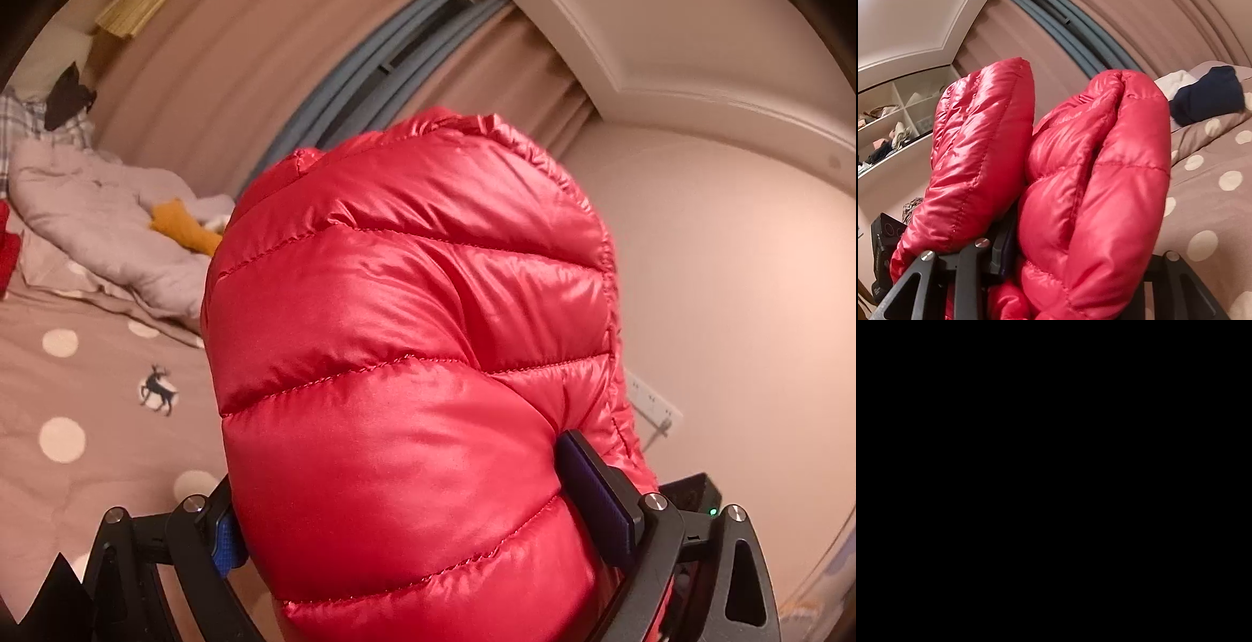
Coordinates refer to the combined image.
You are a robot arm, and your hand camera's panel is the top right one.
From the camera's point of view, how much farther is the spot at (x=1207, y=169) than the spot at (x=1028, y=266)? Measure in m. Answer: 0.308
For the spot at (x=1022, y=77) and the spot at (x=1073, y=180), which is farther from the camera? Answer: spot at (x=1022, y=77)
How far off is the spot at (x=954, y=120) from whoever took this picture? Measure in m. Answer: 0.097
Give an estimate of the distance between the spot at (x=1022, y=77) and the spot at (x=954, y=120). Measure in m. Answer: 0.047
